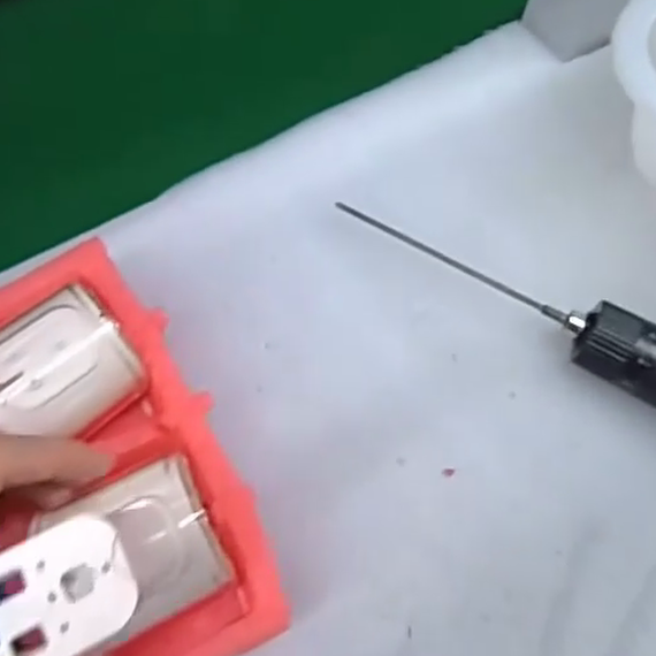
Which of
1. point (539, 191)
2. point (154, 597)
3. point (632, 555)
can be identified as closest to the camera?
point (154, 597)

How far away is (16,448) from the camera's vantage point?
0.823 feet

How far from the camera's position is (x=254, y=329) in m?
0.378

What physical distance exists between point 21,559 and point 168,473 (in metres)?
0.112

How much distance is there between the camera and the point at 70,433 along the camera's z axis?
310 millimetres

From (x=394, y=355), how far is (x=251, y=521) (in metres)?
0.113

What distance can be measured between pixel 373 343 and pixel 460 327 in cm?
4.4

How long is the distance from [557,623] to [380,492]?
0.294 ft

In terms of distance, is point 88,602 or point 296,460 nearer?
point 88,602

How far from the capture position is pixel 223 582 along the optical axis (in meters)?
0.289

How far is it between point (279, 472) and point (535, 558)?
0.117 meters

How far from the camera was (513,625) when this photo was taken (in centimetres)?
34.0

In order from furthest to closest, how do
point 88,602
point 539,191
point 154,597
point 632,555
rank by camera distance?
point 539,191 → point 632,555 → point 154,597 → point 88,602

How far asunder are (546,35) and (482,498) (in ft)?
0.886

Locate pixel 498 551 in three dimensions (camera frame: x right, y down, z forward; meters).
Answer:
(0.074, 0.095, 0.349)

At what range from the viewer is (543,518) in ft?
1.156

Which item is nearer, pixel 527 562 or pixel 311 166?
pixel 527 562

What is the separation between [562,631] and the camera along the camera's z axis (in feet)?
1.115

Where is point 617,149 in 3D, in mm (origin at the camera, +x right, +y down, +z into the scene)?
(159, -99, 411)

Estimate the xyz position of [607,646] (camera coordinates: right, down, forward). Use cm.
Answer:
(11.5, 12.9, 33.7)

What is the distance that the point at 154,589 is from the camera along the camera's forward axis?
270mm

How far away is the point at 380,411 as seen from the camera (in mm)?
369
